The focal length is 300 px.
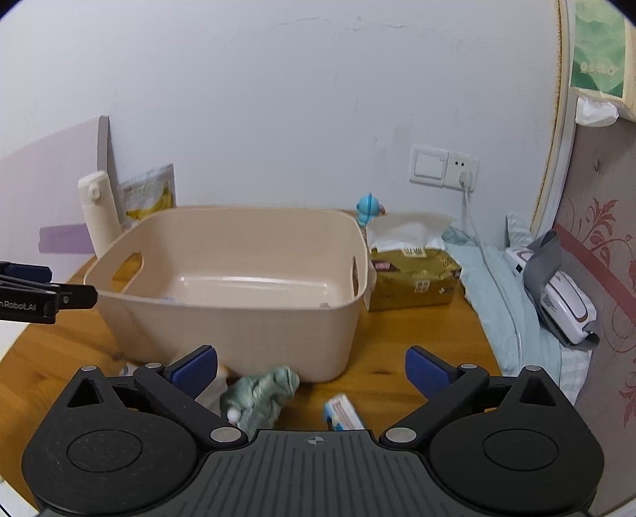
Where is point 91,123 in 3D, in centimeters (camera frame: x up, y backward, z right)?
(41.7, -53.6, -59.7)

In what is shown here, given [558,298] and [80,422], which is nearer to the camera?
[80,422]

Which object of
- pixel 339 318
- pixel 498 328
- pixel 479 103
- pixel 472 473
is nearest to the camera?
pixel 472 473

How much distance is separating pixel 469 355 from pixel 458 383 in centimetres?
30.7

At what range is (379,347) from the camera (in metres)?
0.351

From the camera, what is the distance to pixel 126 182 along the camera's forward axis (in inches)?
17.22

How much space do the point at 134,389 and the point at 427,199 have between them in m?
0.725

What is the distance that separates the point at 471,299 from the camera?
419 millimetres

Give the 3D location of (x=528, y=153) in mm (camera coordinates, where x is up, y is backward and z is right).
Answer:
(325, -569, 547)

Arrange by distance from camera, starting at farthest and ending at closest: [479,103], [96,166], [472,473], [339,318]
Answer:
[96,166] → [479,103] → [339,318] → [472,473]

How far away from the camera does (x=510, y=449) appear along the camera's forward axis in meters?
0.045

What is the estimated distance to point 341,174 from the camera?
659 mm

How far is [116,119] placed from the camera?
1.890 ft

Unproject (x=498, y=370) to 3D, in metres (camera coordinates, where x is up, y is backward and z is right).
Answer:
(-0.114, -0.311, 0.231)

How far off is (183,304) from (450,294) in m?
0.354

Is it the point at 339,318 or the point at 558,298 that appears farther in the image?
the point at 558,298

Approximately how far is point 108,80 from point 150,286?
0.636 meters

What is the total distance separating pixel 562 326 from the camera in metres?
0.398

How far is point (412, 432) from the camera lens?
5.8 centimetres

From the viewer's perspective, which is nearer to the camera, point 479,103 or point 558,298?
point 558,298

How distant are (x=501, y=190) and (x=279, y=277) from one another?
61.6 cm

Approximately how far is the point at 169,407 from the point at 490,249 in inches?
23.65

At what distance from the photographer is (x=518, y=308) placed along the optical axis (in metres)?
0.407
